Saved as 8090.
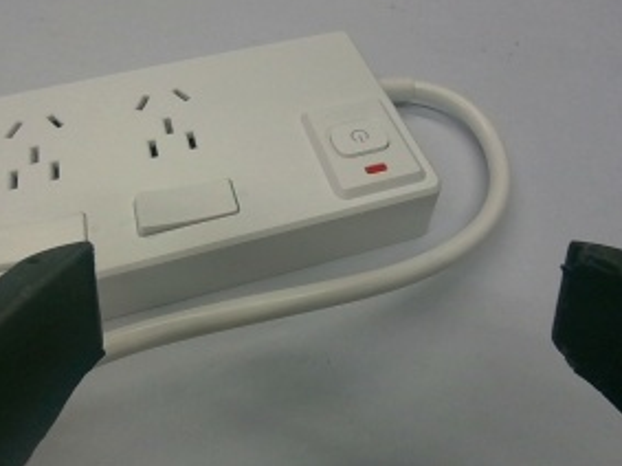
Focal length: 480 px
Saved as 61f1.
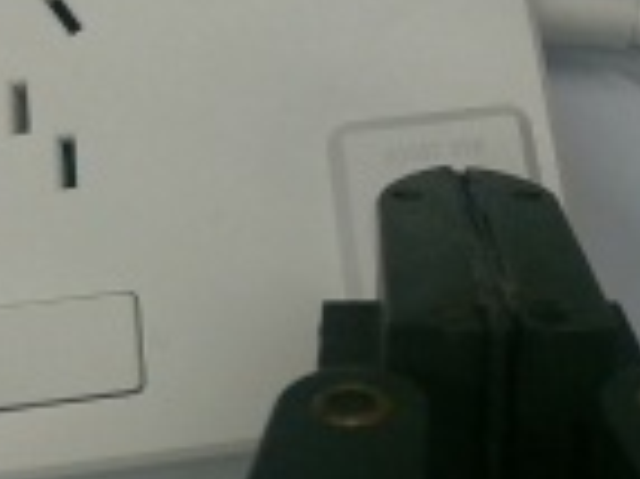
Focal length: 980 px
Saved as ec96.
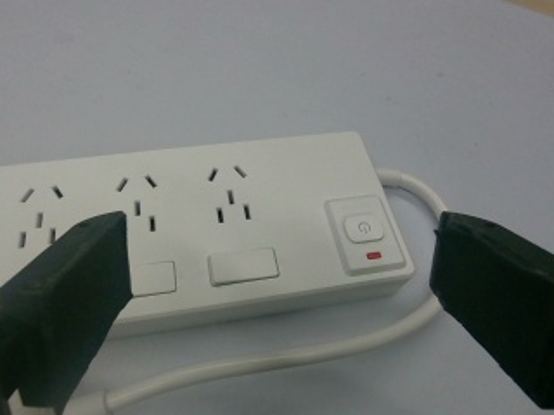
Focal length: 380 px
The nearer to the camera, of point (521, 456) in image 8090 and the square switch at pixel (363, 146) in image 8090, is point (521, 456) in image 8090.
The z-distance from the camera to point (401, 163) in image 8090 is 149 millimetres.
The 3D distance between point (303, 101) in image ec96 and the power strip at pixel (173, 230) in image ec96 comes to 135 millimetres.
